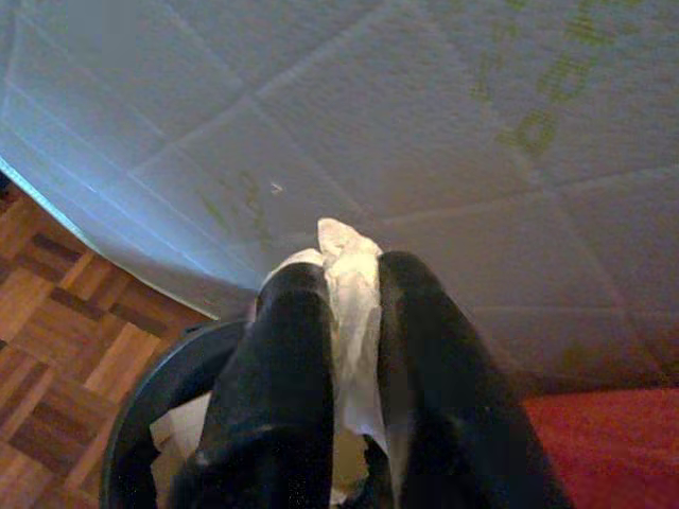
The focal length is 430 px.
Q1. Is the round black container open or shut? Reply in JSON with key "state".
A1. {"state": "open"}

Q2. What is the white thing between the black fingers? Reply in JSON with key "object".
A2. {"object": "tissue"}

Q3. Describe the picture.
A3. A black gripper holds a crumpled white tissue above a dark bin, beside a pale quilted surface with green lettering and a wooden parquet floor.

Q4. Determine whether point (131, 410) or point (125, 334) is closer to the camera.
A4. Point (131, 410).

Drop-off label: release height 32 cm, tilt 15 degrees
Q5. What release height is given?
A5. The release height is 32 cm.

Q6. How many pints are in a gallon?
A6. 8 pints

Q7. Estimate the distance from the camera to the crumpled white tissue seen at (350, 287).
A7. 8.6 cm.

